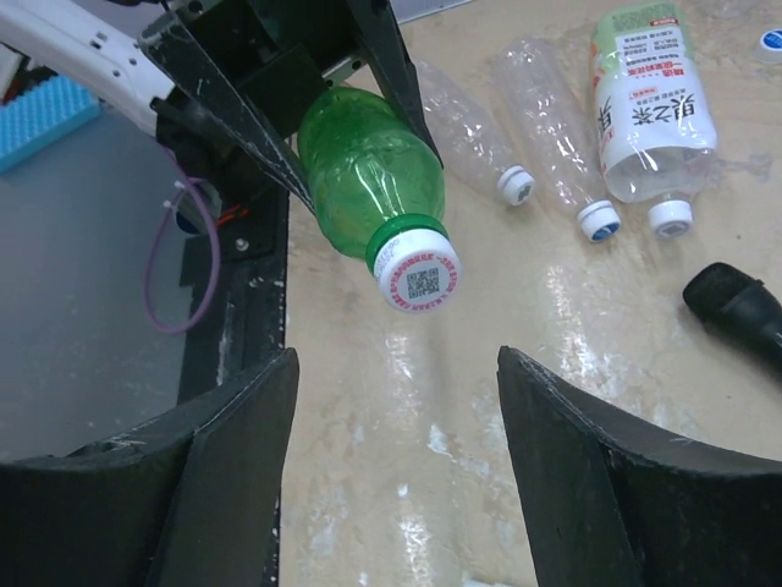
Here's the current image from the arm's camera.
Q: To stretch a string straight from the camera to one object, which needs the shorter string, the green bottle at column 373, row 174 or the black microphone?
A: The green bottle
Q: Suppose I mirror this picture across its horizontal axis. Would the black microphone then appear on the left or right?
A: Right
Q: To slide the green bottle at column 373, row 174 toward the black microphone, which way should I push it, right or left, from the camera's view?
A: Right
Q: If a grayscale depth render shows close things white and distant things black, which would be whiter, the black microphone or the white cap at column 417, row 272?
A: The white cap
